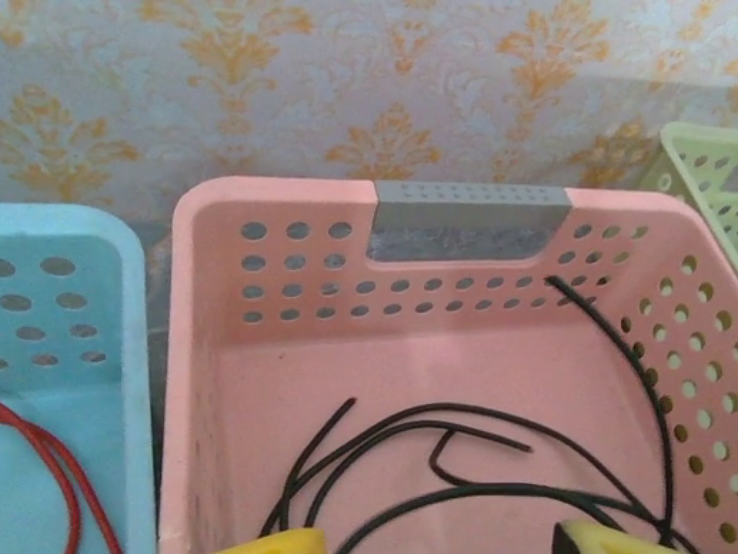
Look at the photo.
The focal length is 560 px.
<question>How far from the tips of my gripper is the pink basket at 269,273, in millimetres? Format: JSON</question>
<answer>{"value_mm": 141}</answer>
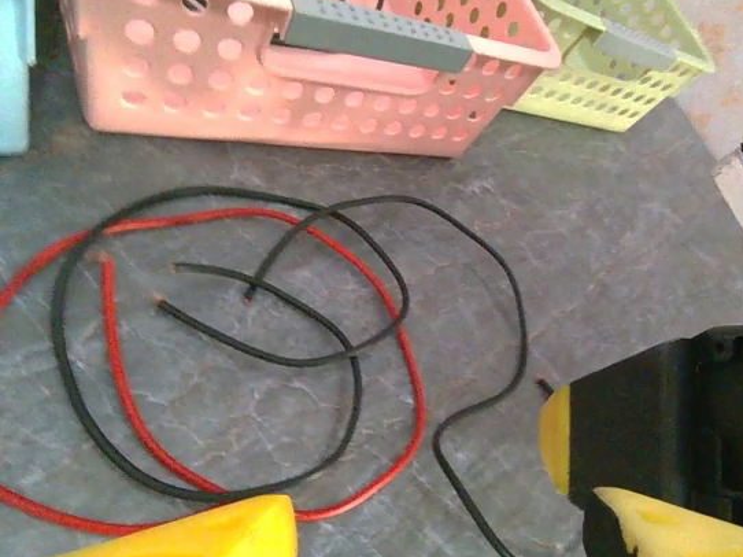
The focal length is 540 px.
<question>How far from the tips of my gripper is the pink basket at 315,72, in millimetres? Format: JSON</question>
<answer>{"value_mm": 189}</answer>
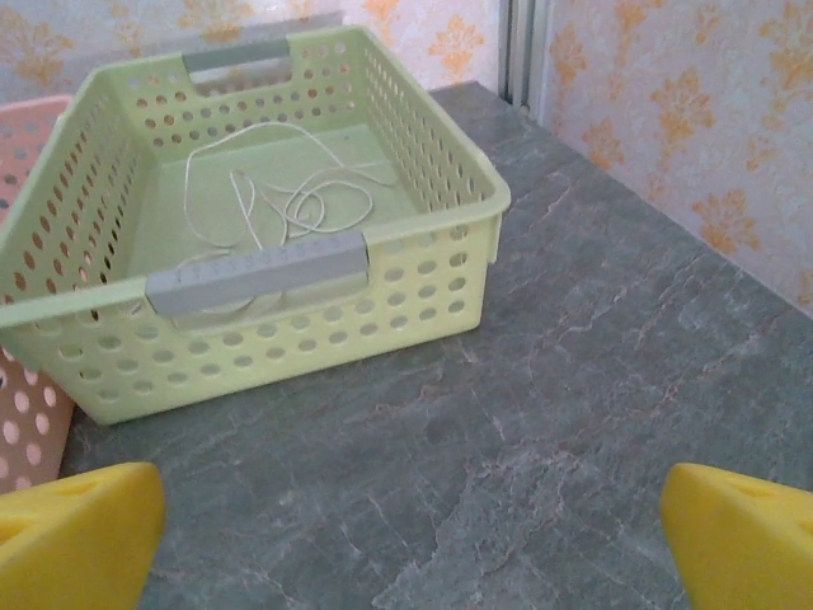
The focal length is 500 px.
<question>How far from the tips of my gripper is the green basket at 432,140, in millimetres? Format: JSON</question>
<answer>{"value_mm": 221}</answer>
